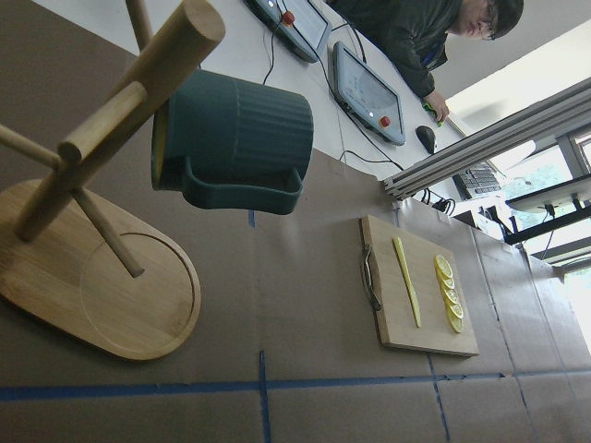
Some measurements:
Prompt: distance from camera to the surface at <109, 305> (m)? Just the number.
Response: 0.405

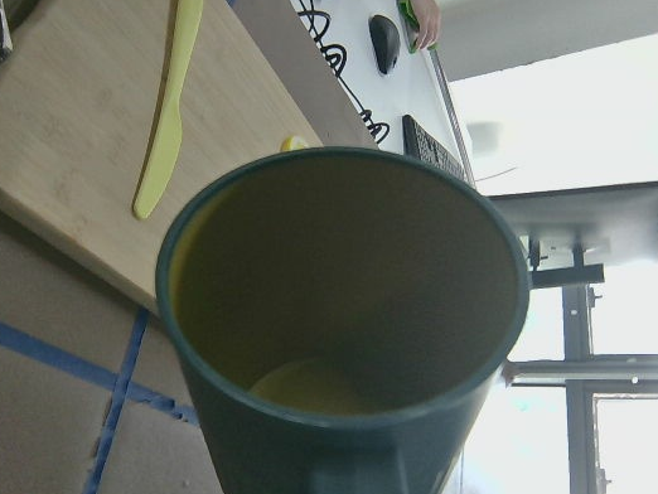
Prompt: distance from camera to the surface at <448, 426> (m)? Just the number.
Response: 0.115

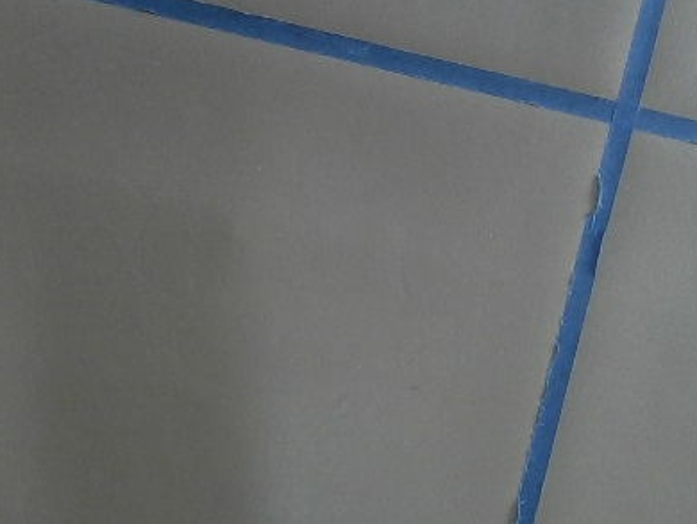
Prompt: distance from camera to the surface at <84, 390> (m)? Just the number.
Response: 0.365

